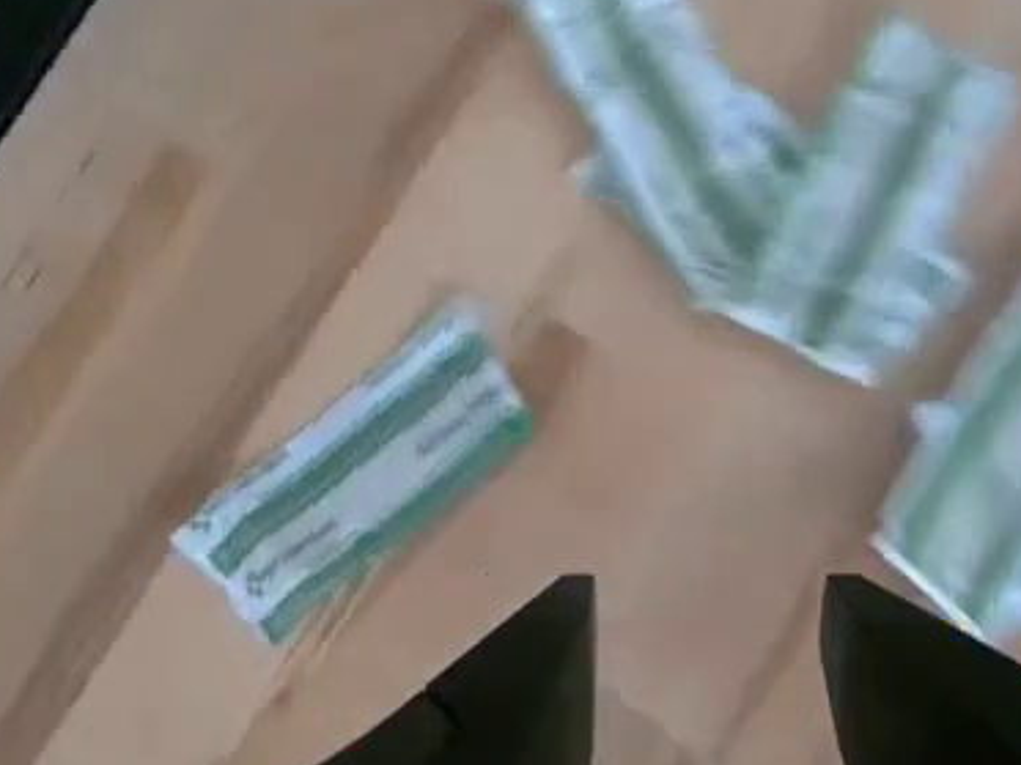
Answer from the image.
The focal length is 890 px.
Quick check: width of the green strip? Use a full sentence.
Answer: Width-wise, the green strip comes in at 1.4 inches.
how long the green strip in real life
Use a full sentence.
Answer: The true length of the green strip, not its pixel size, is 3.2 inches.
